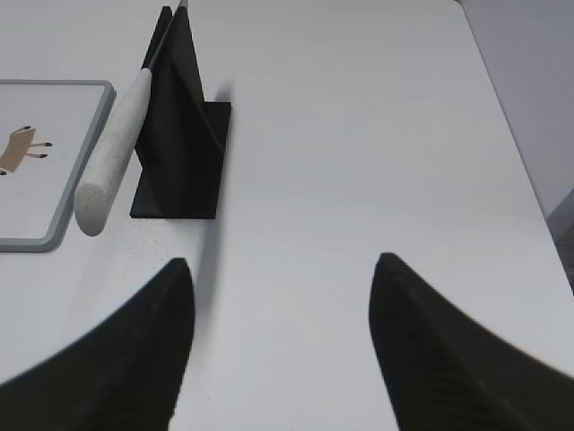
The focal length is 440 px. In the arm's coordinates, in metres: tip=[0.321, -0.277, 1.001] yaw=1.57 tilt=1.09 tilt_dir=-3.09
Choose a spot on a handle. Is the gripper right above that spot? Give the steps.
Handle: at (112, 153)
Going straight down, the gripper lands: below the image
Error right in the image ~ -0.105 m
Error up in the image ~ 0.128 m
Image right, in the arm's axes = (cos(yaw), sin(yaw)) = (cos(1.57), sin(1.57)) = (0.001, 1.000)
Image up, in the arm's axes = (-sin(yaw), cos(yaw)) = (-1.000, 0.001)
Move = error right * image right + error up * image up = -0.105 * (0.001, 1.000) + 0.128 * (-1.000, 0.001) = (-0.128, -0.105) m
New position = tip + move = (0.321, -0.277) + (-0.128, -0.105) = (0.193, -0.382) m
Length of the move = sqrt((-0.128)**2 + (-0.105)**2) = 0.166 m
Lined up (within 0.02 m)? 0.166 >= 0.02, so no
